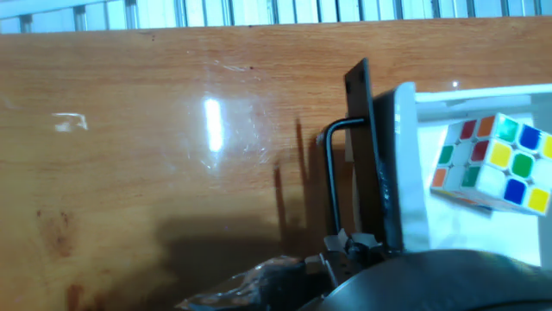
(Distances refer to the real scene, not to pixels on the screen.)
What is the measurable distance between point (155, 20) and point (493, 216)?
13.50 inches

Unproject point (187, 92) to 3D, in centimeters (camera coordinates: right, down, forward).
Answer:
(-9.0, -6.3, 37.4)

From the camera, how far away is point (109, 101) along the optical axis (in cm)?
36.0

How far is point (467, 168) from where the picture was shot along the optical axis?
0.882 ft

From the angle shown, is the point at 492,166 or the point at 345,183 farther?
the point at 345,183

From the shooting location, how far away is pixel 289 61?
1.292 ft

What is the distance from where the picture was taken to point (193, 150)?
0.374m

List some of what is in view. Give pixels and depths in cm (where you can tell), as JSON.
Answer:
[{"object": "thin dark handle", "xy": [332, 180]}, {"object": "cube", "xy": [492, 164], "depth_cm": 25.4}]

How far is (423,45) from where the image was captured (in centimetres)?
42.3

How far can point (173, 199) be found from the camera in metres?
0.370

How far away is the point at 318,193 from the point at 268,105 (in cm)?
10.3

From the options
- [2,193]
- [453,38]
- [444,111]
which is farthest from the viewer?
[453,38]

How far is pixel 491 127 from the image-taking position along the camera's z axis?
25.9 centimetres

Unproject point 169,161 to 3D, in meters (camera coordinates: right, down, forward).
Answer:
(-0.106, 0.004, 0.370)

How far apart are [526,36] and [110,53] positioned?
44.8 cm

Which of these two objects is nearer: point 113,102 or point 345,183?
point 113,102

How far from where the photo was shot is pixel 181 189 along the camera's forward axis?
0.372 meters
